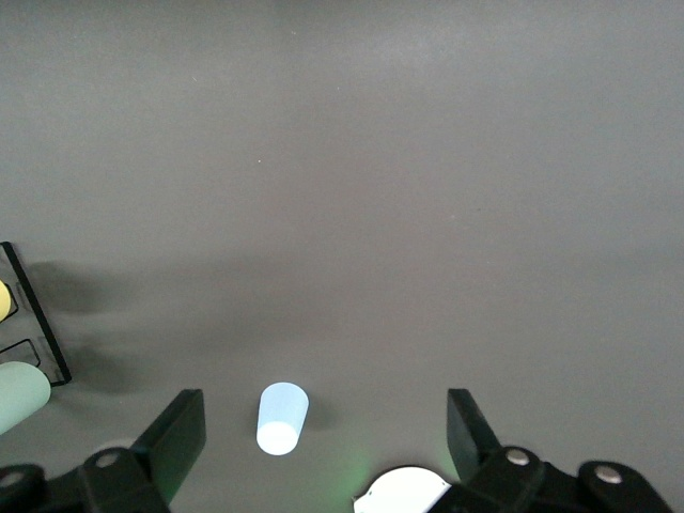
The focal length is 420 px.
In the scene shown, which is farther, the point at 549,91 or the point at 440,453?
the point at 440,453

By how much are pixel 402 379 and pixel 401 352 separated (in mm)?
51

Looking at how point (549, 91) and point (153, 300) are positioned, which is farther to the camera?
point (153, 300)

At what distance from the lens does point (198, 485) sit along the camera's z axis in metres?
0.71

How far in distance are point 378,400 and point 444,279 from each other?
226mm

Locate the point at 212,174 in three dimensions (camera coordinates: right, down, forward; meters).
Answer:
(-0.175, -0.110, 0.545)

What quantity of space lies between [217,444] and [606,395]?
0.65 m

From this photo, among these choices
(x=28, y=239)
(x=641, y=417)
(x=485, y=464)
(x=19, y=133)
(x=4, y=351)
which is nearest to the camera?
(x=485, y=464)

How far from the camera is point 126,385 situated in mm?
642

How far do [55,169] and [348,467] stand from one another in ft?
2.09

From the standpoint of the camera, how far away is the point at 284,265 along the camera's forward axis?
0.59m

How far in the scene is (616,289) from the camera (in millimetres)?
614

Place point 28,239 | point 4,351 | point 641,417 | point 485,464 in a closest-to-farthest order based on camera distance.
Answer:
point 485,464 → point 28,239 → point 4,351 → point 641,417

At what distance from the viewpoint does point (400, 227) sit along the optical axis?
22.62 inches

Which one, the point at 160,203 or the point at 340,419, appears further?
the point at 340,419

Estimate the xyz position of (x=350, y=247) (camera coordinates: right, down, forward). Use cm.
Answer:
(0.7, -1.5, 58.2)

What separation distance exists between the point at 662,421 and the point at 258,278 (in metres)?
0.71

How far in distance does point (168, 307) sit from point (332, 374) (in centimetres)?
26.7

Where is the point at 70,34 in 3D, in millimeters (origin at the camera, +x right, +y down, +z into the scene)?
(-328, -266, 488)

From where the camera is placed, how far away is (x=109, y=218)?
1.834 feet

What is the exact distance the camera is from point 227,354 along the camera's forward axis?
0.63 meters

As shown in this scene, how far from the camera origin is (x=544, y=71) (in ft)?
1.69

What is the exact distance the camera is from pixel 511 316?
62.3 cm
